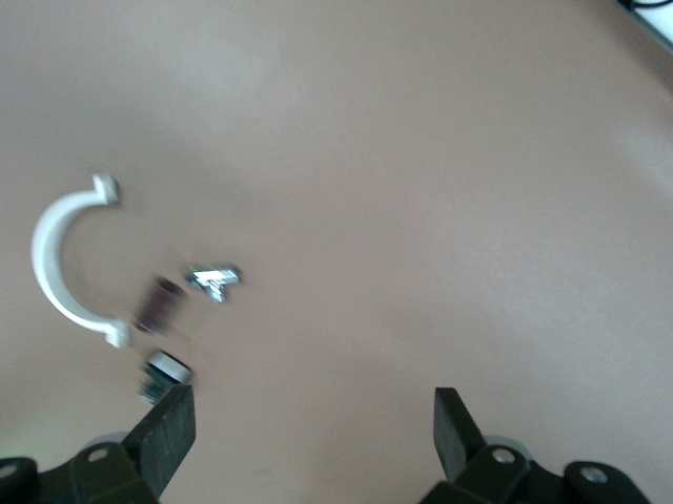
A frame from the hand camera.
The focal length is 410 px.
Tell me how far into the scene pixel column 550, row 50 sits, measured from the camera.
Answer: Around 43.9 centimeters.
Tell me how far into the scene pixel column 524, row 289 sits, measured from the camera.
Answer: Around 47.8 centimeters.
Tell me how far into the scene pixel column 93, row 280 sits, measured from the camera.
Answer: Around 49.7 centimeters.
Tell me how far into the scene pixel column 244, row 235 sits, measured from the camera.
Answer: Around 48.2 centimeters.
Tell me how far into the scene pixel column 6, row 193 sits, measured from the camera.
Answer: Around 48.6 centimeters.
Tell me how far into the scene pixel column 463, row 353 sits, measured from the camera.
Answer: Around 49.2 centimeters.
